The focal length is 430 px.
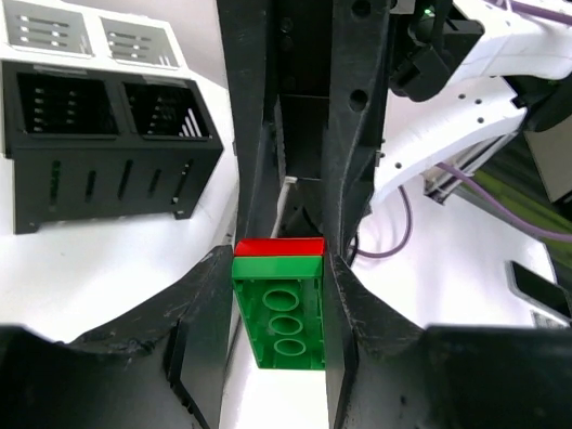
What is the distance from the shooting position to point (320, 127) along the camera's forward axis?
0.21 m

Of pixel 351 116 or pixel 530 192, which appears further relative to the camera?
pixel 530 192

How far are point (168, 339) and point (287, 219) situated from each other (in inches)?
19.47

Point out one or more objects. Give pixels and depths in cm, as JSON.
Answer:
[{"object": "green brick", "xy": [281, 313], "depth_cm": 16.1}]

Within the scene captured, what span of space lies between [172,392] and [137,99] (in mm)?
438

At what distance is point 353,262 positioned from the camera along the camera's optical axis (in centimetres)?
62.2

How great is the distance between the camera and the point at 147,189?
1.475ft

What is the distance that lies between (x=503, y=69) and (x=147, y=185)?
0.36 metres

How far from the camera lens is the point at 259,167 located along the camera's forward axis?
0.18 meters

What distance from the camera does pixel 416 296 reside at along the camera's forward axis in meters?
0.64

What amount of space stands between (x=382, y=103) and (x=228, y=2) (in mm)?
75

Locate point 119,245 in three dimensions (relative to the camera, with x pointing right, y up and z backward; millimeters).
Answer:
(-183, -34, -472)

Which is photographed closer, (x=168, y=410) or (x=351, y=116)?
(x=168, y=410)

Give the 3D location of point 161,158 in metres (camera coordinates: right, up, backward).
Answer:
(-0.121, 0.054, -0.418)

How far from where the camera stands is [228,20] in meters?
0.17

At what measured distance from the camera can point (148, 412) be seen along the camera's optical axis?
6.3 centimetres

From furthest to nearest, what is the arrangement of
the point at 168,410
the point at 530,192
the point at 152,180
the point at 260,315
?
the point at 530,192 → the point at 152,180 → the point at 260,315 → the point at 168,410

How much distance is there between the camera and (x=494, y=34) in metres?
0.32
